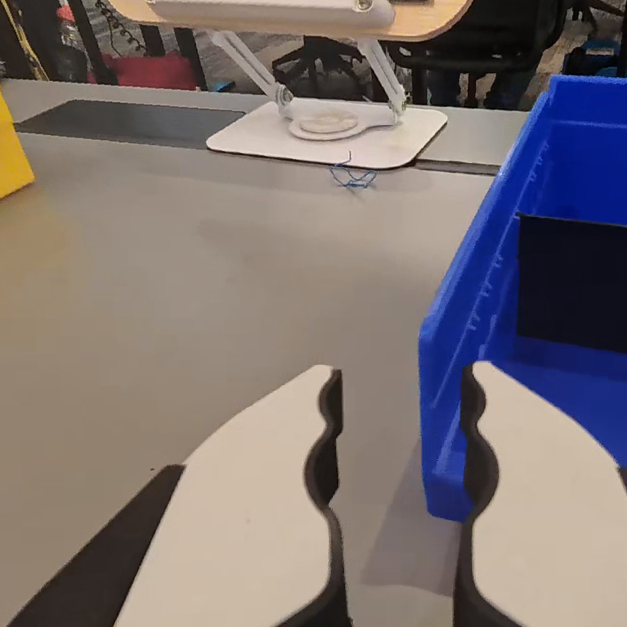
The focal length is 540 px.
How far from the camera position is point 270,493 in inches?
3.36

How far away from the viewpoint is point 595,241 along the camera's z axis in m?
0.252

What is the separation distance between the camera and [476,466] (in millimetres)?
96

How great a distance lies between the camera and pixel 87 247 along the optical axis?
1.558 feet

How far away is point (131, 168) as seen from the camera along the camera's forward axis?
60.4 cm

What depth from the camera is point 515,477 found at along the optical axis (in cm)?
8.2

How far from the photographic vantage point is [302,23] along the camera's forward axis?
1.581 feet

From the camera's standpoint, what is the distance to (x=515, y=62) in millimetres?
1753
